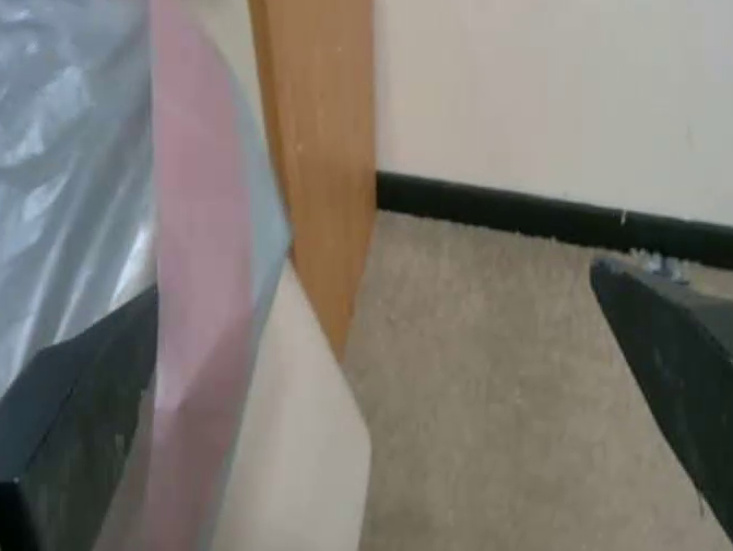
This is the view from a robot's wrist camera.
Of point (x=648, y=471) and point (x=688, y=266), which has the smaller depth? point (x=648, y=471)
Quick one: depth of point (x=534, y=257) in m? roughly 0.76 m
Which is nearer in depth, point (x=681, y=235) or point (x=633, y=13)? point (x=633, y=13)
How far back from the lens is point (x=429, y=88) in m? roughly 0.74 m
